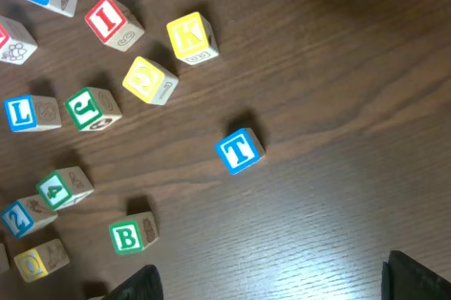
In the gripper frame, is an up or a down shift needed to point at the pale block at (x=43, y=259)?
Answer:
In the end effector's frame, the vertical direction toward the pale block at (x=43, y=259) is down.
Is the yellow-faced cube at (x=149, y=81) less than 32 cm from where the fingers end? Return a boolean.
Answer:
True
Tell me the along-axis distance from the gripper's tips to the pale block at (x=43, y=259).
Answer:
6.7 in ahead.
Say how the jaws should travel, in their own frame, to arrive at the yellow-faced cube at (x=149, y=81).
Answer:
You'd move 3.9 in to the left, 1.2 in up and 7.8 in forward.
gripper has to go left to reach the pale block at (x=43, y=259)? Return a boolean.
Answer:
True
